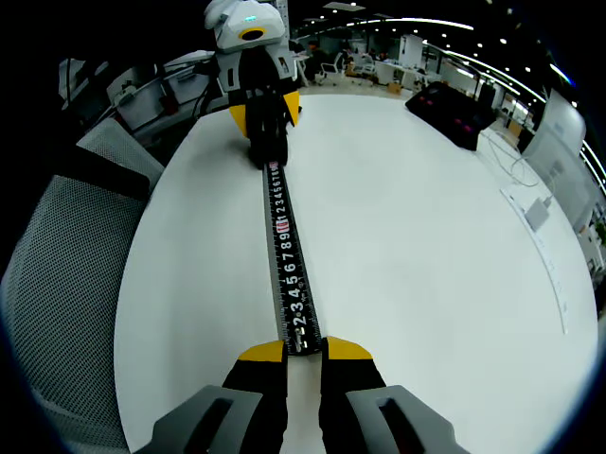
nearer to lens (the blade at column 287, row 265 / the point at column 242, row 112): the blade at column 287, row 265
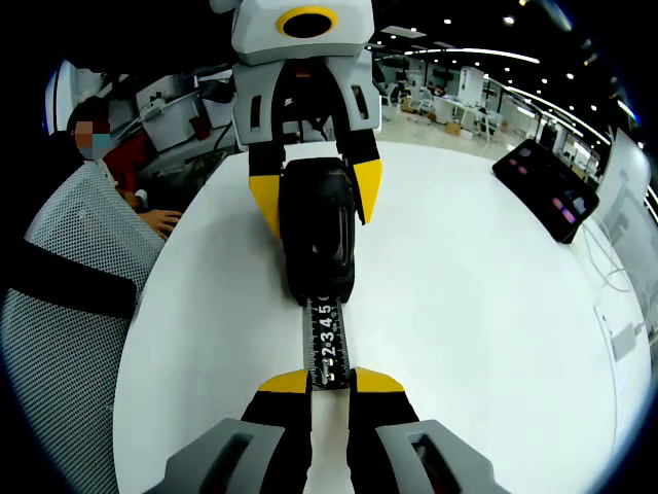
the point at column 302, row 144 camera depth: 40 centimeters
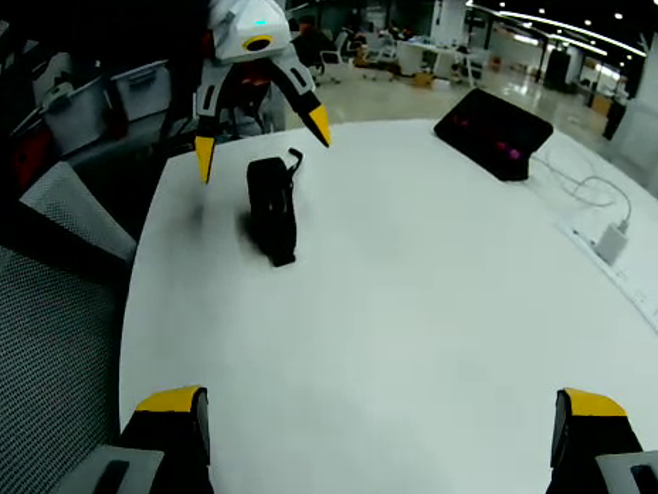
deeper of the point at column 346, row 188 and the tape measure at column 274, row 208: the point at column 346, row 188
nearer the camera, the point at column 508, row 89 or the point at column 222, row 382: the point at column 222, row 382
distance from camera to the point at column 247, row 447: 18 centimeters
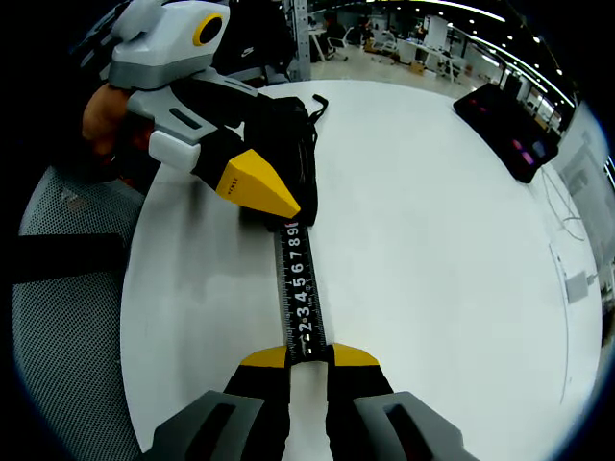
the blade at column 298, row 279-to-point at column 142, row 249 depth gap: 5 centimeters
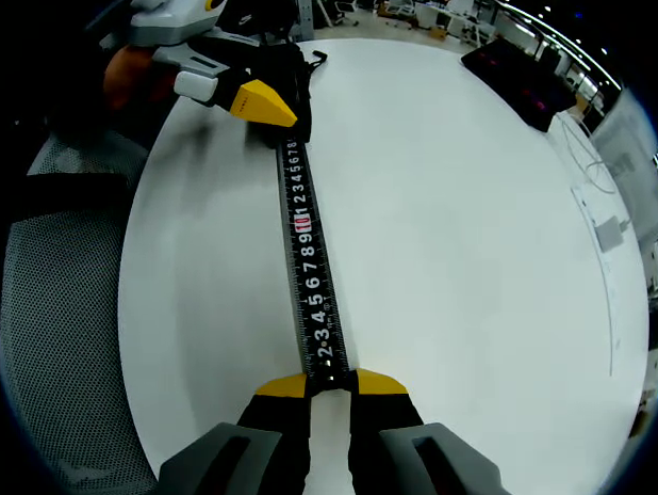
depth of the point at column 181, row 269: 15 centimeters
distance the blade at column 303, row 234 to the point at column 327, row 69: 27 centimeters
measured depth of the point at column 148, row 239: 16 centimeters
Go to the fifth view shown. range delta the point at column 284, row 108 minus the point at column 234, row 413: 3 centimeters
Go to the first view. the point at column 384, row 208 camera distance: 18 centimeters
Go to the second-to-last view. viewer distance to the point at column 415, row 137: 21 centimeters
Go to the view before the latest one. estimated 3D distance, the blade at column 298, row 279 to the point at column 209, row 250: 9 centimeters
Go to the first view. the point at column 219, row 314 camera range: 13 centimeters
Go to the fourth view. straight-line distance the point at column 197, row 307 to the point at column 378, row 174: 20 centimeters
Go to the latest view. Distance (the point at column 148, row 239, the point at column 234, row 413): 17 centimeters
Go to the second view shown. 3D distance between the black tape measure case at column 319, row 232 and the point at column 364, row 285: 7 centimeters
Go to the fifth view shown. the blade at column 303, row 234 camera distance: 13 centimeters
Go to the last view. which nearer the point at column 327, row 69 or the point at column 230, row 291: the point at column 230, row 291
